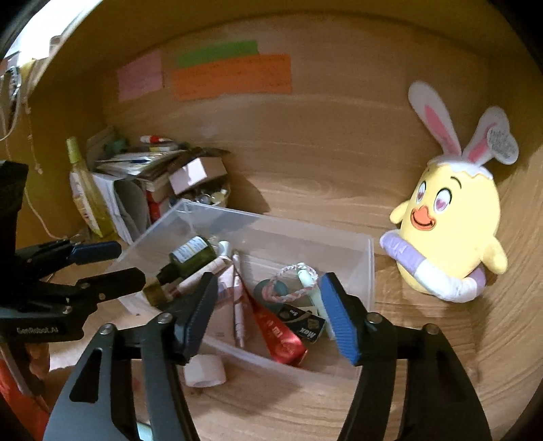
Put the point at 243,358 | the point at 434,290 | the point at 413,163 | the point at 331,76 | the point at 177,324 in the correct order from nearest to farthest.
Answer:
the point at 177,324
the point at 243,358
the point at 434,290
the point at 331,76
the point at 413,163

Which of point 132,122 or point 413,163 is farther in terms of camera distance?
point 132,122

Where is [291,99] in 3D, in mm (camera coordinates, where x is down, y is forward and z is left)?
(-184, 267, -35)

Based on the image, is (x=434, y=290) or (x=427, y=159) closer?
(x=434, y=290)

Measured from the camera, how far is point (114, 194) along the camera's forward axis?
0.254m

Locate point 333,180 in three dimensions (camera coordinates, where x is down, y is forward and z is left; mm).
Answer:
(-73, 322, -107)

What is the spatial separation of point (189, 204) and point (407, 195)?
342mm

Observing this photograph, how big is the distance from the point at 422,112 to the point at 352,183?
0.163 m

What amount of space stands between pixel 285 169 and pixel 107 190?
0.972ft

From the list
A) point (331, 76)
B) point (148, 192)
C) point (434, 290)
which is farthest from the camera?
point (148, 192)

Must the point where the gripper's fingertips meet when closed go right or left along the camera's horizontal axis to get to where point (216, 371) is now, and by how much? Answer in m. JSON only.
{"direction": "left", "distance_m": 0.045}

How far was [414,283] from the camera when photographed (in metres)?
0.202

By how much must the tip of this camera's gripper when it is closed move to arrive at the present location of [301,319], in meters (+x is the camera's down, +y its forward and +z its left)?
(0.057, 0.064, -0.033)

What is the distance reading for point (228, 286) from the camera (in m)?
0.243

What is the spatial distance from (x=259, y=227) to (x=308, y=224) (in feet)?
0.200

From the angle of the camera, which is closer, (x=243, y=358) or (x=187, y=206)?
(x=243, y=358)

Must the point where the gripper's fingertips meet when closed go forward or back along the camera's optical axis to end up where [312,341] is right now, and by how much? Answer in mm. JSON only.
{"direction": "forward", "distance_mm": 48}

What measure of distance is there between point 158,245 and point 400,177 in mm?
369

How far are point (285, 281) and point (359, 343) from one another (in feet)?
0.672

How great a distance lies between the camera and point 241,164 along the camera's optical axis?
355 millimetres

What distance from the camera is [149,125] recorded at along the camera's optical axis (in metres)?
0.354

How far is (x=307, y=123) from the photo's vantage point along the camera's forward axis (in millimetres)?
282

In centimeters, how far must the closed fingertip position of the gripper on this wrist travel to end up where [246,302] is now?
11.5

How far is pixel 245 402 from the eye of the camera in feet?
0.478

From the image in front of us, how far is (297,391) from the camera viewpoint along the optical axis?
15.3cm

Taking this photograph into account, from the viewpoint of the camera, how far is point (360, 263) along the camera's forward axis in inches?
9.08

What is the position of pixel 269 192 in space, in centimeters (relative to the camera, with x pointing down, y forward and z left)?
(-5.9, 37.0, -0.3)
